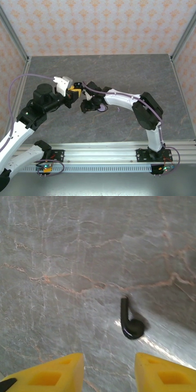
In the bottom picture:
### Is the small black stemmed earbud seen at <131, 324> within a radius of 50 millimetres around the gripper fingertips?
yes

